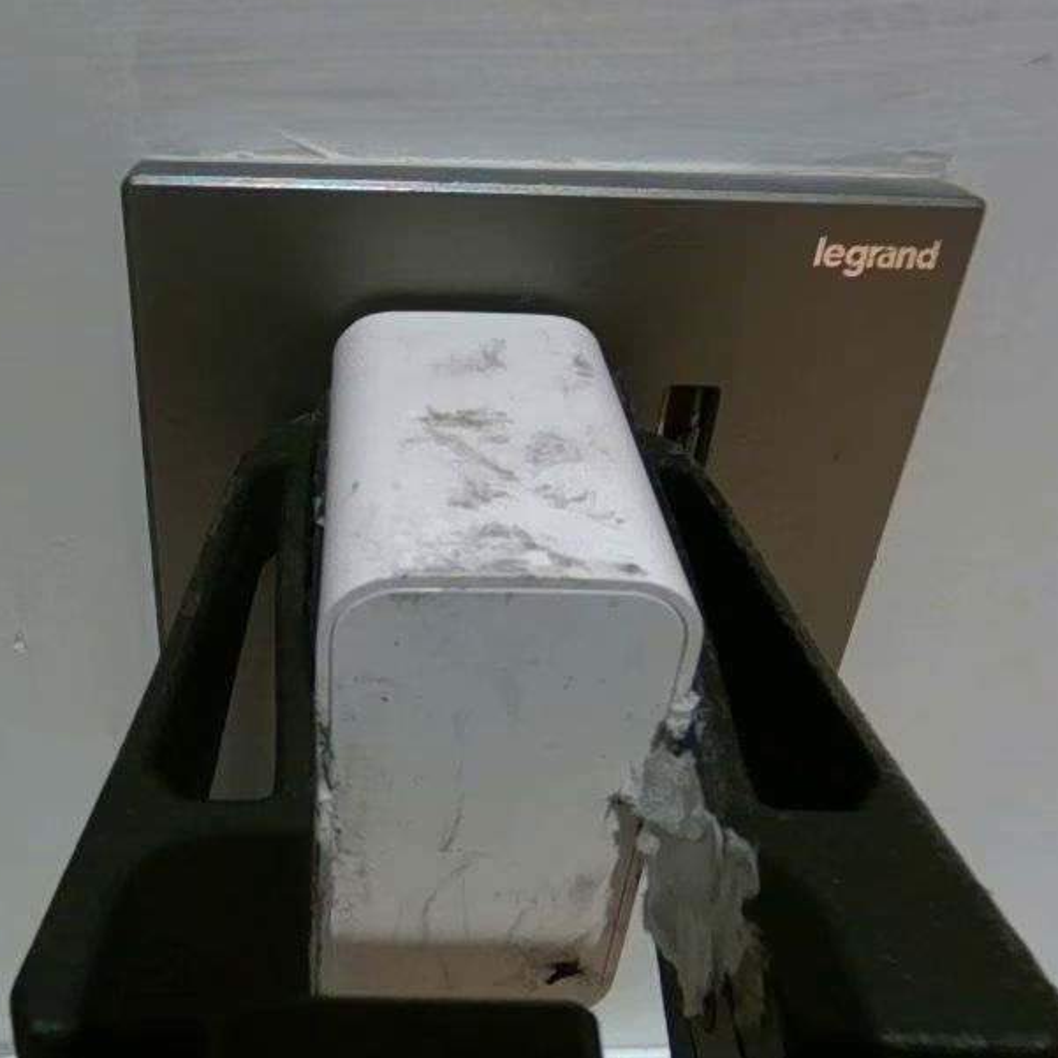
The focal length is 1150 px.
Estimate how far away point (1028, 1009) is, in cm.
6.5
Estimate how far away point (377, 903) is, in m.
0.104
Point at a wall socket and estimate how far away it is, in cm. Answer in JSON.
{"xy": [551, 264], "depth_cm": 11.7}
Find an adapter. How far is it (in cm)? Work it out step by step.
Position in the image: (499, 597)
Edge pixels: (315, 653), (697, 665)
Size in pixels = sqrt((697 - 315)^2 + (665 - 653)^2) = 382 px
Actual size: about 3.0 cm
Depth = focal length * actual size / size in pixels = 1150 * 3.0 / 382 = 9.0 cm
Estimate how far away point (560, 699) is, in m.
0.092
